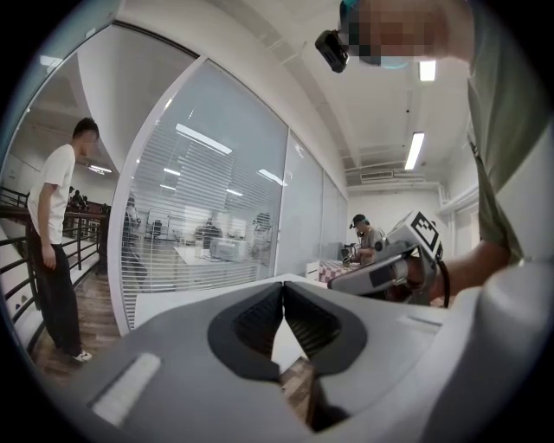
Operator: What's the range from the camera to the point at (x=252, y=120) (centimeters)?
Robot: That's 90.7 cm.
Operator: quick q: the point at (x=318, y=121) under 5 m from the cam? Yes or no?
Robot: yes
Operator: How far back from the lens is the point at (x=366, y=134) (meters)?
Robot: Somewhere near 2.360 m.
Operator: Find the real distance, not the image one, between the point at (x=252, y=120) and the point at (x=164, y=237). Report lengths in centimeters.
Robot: Roughly 103.6 cm.
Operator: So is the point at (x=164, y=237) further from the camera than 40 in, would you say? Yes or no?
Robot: no
